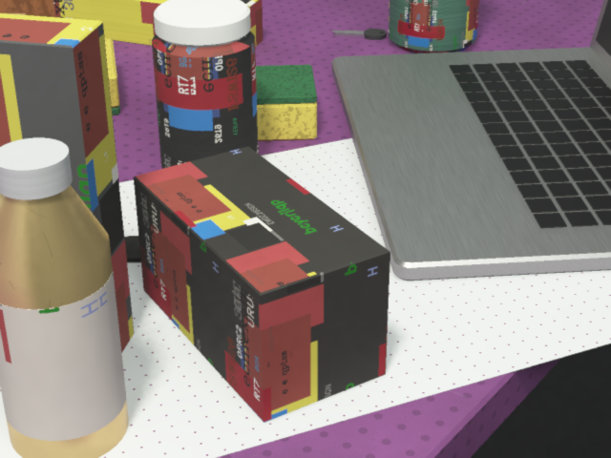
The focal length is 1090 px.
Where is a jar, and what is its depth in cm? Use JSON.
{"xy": [204, 79], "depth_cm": 67.2}
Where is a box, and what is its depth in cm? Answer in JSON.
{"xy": [263, 280], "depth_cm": 48.3}
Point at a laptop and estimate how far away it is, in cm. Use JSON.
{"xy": [486, 156], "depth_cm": 72.7}
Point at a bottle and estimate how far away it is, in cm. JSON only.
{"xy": [56, 311], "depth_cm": 44.4}
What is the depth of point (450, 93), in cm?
82.3
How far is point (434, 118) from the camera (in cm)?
78.2
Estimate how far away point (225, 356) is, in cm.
52.7
